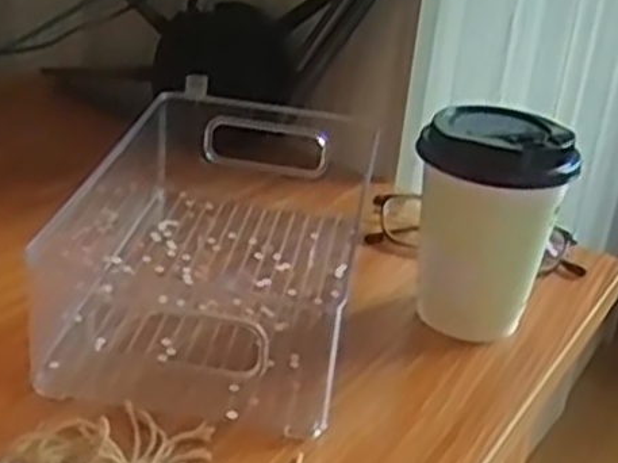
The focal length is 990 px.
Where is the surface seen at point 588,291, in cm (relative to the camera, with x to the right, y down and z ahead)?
(18.0, 3.9, 64.0)

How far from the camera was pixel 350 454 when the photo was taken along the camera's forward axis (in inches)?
18.07

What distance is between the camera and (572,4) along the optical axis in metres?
1.094

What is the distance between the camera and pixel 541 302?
63.0cm

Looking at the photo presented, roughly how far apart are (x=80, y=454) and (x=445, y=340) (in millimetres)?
233

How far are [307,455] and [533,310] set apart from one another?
0.707ft

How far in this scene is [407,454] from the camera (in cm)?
47.1

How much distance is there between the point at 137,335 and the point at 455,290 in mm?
179

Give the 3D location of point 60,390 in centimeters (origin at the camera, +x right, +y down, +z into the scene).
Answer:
(-12.2, 7.8, 48.6)

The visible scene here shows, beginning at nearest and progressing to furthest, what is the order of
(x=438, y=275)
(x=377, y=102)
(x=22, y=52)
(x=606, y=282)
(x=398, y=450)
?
(x=398, y=450)
(x=438, y=275)
(x=606, y=282)
(x=377, y=102)
(x=22, y=52)

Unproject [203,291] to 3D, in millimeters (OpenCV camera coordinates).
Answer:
(-62, 35, 578)

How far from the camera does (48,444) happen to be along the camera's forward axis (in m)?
0.425

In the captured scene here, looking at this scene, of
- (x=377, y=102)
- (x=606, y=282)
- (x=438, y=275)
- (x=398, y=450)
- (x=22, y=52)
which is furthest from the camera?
(x=22, y=52)

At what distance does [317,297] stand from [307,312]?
18 millimetres

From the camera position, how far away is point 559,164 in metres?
0.526

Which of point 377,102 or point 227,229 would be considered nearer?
point 227,229

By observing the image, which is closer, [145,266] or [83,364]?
[83,364]

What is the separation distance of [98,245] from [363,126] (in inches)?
9.19

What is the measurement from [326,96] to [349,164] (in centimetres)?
5.5

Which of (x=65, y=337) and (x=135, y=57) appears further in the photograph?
(x=135, y=57)

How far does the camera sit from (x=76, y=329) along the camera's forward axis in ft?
1.718

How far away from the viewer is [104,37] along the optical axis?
2.721 ft

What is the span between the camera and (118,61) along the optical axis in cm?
82.5
